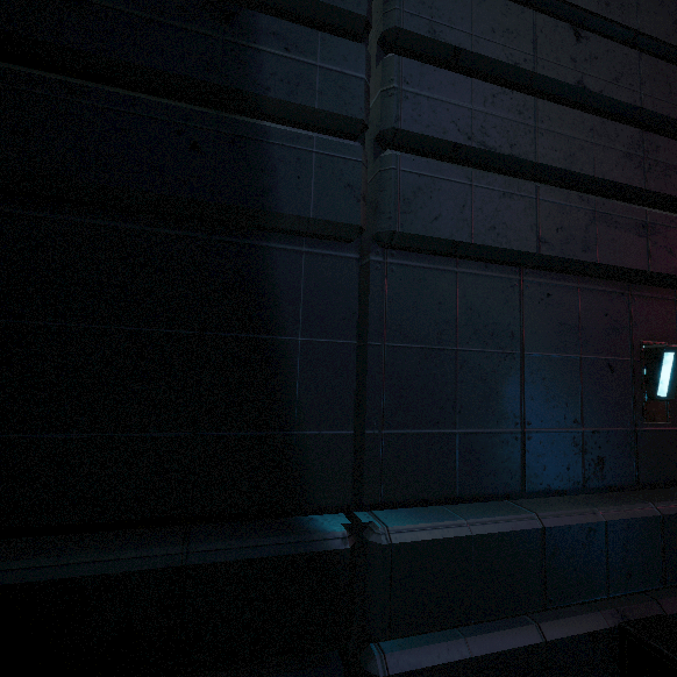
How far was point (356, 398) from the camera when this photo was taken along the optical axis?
3.38 m

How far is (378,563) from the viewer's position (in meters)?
2.92

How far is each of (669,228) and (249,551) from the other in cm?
533

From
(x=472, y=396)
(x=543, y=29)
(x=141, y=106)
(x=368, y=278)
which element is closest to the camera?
(x=141, y=106)

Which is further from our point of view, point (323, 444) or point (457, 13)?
point (457, 13)

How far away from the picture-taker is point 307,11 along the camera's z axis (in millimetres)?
3078

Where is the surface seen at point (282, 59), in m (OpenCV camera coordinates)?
(-0.45, -2.22, 2.91)

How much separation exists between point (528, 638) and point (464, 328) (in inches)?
107

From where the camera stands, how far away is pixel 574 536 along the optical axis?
138 inches

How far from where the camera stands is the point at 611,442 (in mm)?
4019

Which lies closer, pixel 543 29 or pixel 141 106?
pixel 141 106

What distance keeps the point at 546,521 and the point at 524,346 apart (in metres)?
1.61

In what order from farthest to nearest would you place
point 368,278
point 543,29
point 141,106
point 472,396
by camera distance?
point 543,29 > point 472,396 > point 368,278 > point 141,106

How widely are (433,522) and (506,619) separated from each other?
1270 millimetres

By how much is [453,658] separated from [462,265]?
10.9 ft

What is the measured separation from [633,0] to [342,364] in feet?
17.8

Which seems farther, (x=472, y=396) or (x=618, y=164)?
(x=618, y=164)

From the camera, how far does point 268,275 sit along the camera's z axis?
298cm

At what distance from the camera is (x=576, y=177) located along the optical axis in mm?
3880

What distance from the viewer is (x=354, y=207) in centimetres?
303

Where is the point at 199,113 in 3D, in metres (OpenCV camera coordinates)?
(-1.02, -1.66, 2.68)

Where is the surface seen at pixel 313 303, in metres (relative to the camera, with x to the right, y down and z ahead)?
(-0.21, -0.30, 3.09)

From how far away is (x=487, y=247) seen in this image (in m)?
3.44
